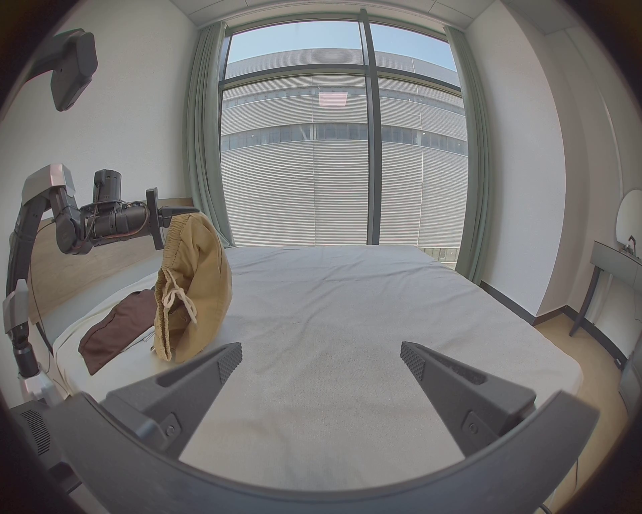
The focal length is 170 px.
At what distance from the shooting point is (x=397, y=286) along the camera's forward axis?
0.739 meters

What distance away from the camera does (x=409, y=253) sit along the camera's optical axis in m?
1.215

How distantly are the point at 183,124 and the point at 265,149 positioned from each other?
0.855 m

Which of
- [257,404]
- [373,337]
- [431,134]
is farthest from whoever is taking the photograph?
[431,134]

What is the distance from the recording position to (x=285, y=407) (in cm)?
27.0

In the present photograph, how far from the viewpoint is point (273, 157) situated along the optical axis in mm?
1371

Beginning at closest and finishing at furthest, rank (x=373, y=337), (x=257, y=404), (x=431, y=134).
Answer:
(x=257, y=404) → (x=373, y=337) → (x=431, y=134)

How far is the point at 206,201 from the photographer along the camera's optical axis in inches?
50.72

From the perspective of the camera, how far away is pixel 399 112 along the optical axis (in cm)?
117.2

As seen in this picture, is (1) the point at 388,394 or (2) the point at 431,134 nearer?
(1) the point at 388,394

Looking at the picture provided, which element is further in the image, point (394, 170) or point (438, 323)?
point (394, 170)

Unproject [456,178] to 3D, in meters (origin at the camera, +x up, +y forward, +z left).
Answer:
(0.746, 1.290, -1.298)

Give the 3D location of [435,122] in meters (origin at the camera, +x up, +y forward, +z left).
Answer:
(1.264, 1.170, -1.079)

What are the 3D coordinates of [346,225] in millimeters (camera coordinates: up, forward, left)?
(293, 1571, -239)

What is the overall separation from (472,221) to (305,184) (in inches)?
62.03

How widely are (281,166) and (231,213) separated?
62.7 cm

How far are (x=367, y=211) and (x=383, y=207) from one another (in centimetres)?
16.3

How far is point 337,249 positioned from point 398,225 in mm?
614

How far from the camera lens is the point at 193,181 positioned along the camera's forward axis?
1204 millimetres

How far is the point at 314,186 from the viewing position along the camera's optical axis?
4.789ft

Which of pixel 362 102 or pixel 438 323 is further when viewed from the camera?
pixel 362 102

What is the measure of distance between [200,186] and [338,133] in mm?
1287

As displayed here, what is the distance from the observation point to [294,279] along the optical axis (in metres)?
0.829
